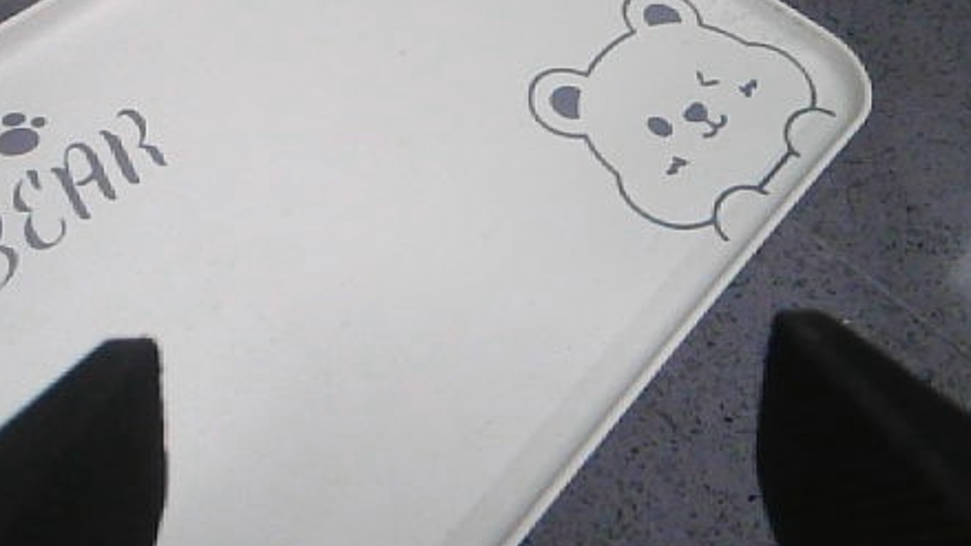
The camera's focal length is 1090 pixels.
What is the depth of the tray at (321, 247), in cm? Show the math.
Real size ≈ 26.6 cm
Edges: (30, 11), (581, 459)
Size in pixels = √((581 - 30)² + (459 - 11)²) = 710 px
Distance = focal length · real size / size in pixels = 1090 · 26.6 / 710 = 40.8 cm
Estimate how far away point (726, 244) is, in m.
0.41
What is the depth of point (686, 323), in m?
0.39
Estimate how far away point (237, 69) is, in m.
0.43
